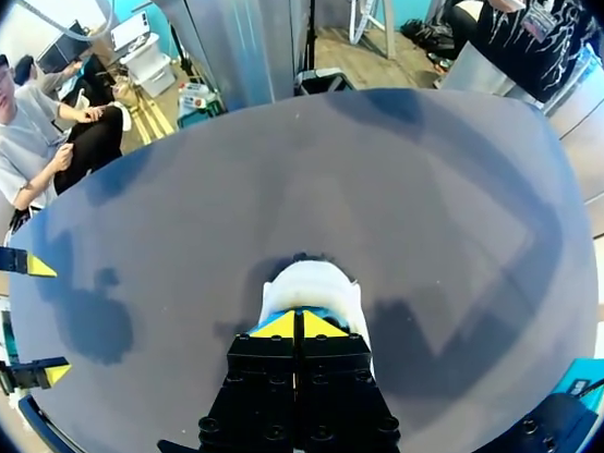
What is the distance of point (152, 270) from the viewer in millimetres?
229

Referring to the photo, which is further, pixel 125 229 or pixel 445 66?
pixel 445 66

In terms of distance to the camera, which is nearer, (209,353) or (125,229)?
(209,353)

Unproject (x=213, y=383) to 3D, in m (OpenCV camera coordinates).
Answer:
(-0.096, 0.171, 0.194)

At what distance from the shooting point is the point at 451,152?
26.3cm

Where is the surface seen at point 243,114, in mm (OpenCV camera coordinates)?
(-80, -153, 283)

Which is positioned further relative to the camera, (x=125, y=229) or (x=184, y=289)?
(x=125, y=229)

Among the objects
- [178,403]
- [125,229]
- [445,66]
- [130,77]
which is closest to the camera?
[178,403]

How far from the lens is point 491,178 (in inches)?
9.96

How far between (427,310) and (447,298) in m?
0.029

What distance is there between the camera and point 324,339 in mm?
87

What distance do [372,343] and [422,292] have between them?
0.076 m

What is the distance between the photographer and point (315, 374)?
7.0 cm

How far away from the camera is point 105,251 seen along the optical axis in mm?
236

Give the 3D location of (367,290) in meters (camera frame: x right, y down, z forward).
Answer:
(0.066, 0.064, 0.220)

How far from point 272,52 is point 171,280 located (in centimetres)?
54.6

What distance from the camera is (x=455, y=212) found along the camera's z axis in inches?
9.44

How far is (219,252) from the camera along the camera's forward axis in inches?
9.21

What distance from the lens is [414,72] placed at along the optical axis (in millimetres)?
1340

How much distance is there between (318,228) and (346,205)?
1.55 inches

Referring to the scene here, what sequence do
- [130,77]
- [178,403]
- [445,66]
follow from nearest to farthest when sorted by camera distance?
1. [178,403]
2. [130,77]
3. [445,66]

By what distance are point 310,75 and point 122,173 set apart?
847 mm

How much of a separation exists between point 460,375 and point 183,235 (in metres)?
0.372
